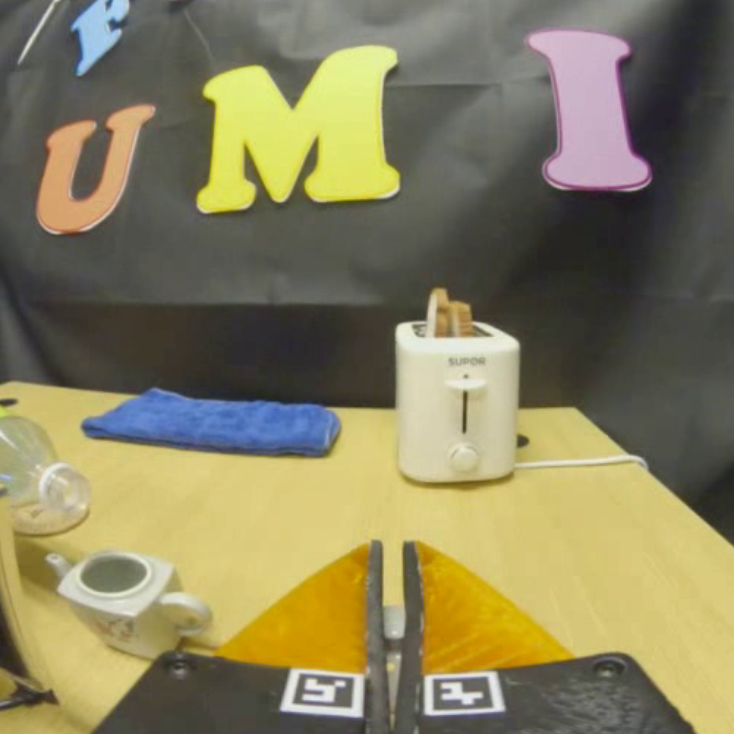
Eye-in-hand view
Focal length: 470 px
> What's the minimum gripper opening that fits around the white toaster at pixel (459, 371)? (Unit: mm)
I'd estimate 124 millimetres.
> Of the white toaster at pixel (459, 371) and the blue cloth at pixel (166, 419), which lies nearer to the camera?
The nearer one is the white toaster.
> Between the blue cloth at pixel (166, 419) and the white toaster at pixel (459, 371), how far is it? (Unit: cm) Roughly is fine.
Straight line: 41 centimetres.
